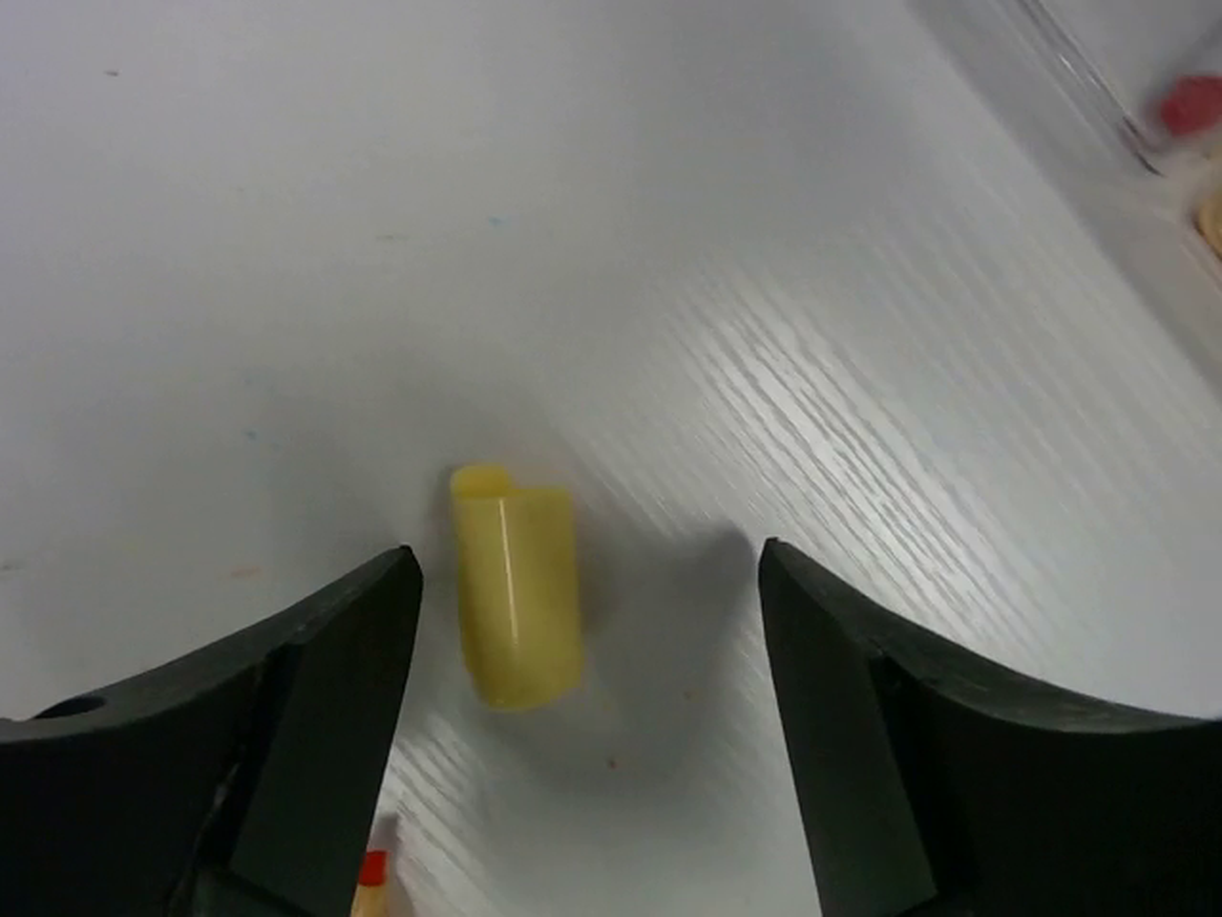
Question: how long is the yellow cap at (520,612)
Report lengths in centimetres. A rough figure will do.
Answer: 4 cm.

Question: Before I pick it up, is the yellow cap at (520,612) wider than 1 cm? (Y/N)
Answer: Y.

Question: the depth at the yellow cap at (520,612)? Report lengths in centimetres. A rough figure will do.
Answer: 14 cm.

